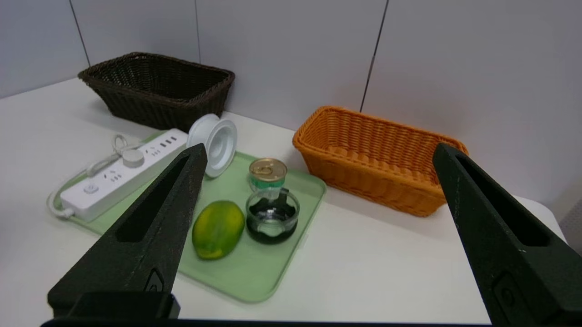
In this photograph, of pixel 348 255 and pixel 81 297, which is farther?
pixel 348 255

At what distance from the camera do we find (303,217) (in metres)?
0.485

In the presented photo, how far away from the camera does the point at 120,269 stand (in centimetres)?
6.9

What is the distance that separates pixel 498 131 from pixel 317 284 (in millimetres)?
434

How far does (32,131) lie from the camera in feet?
1.929

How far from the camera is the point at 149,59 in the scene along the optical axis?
28.70 inches

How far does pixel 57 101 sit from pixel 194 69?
0.341 metres

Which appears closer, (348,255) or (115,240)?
(115,240)

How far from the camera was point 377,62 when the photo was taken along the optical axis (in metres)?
0.549

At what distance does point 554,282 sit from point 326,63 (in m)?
0.570

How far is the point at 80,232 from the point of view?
40.4 cm

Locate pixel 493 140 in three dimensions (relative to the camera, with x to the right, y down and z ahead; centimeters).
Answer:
(37.4, -5.1, 54.9)

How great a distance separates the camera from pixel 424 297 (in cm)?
38.9

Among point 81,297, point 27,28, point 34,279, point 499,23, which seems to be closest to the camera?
point 81,297

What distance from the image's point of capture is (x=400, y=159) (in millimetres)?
604

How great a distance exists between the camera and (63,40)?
2.517 feet

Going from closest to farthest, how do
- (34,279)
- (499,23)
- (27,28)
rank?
1. (34,279)
2. (499,23)
3. (27,28)

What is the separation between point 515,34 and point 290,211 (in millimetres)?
439

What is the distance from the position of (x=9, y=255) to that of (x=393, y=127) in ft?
2.039

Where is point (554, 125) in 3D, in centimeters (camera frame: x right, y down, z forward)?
(44.5, -7.2, 49.9)

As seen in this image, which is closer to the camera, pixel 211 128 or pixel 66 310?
pixel 66 310

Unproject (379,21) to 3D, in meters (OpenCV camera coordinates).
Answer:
(0.150, -0.253, 0.510)

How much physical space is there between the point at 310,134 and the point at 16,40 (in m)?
0.726
